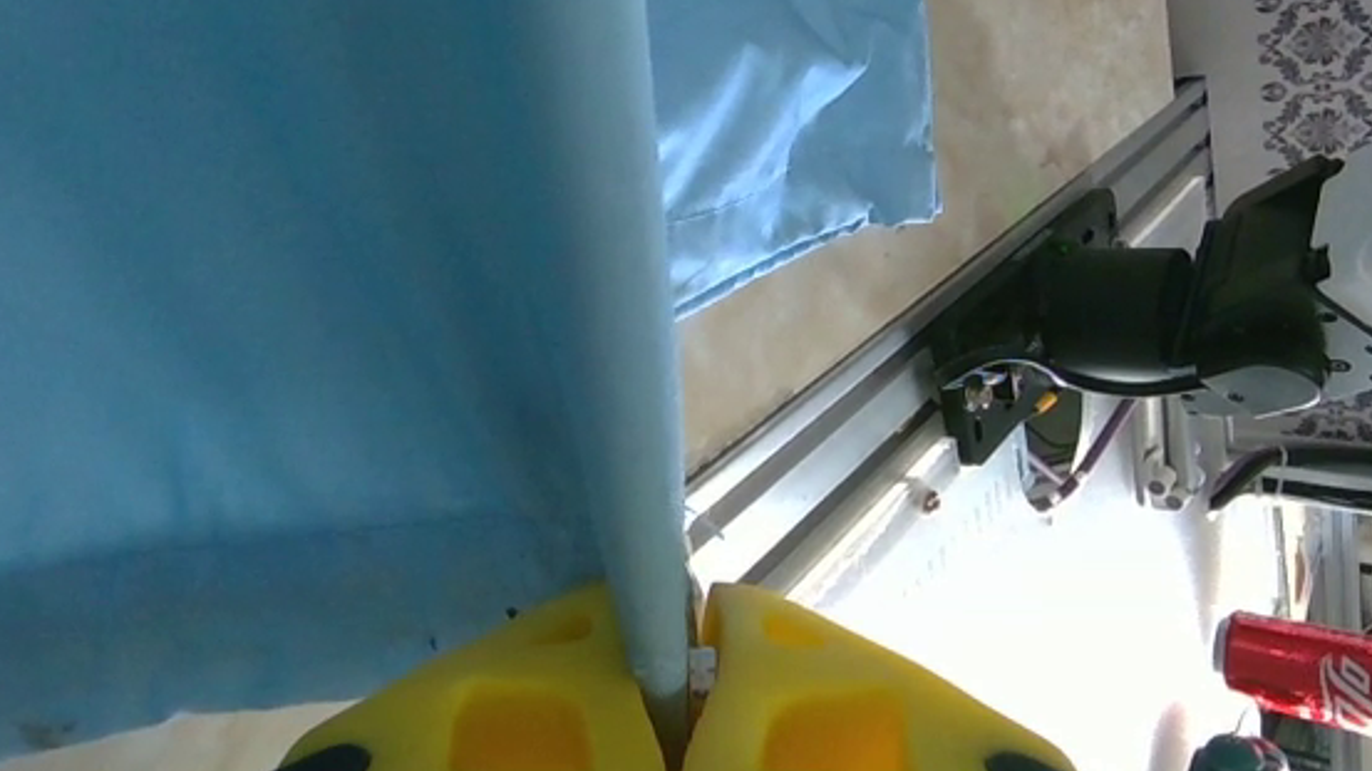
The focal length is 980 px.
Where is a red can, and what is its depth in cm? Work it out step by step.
Location: (1311, 673)
Endpoints: (1306, 719), (1325, 627)
Size in the image = sqrt((1325 - 1306)**2 + (719 - 627)**2) = 94 px
Physical size ~ 6.7 cm
Depth = focal length * physical size / size in the image = 980 * 6.7 / 94 = 69.9 cm
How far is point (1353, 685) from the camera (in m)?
0.675
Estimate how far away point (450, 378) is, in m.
0.199
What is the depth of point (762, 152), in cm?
26.6
